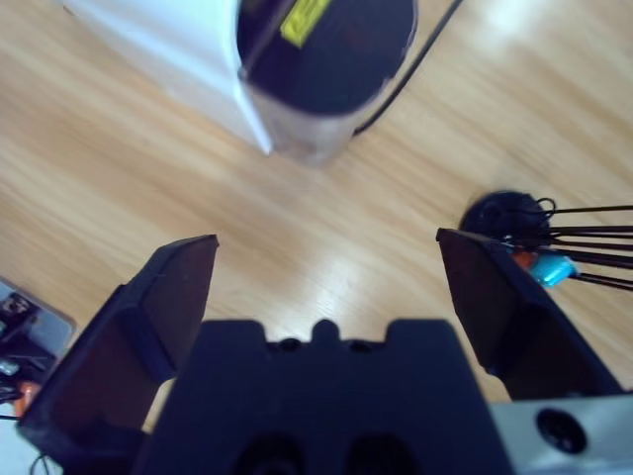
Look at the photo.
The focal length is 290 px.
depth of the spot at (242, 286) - 13.1 inches
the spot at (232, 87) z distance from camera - 6.7 inches
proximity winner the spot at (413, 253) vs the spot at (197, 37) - the spot at (197, 37)
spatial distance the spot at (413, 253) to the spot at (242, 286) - 7.9 inches
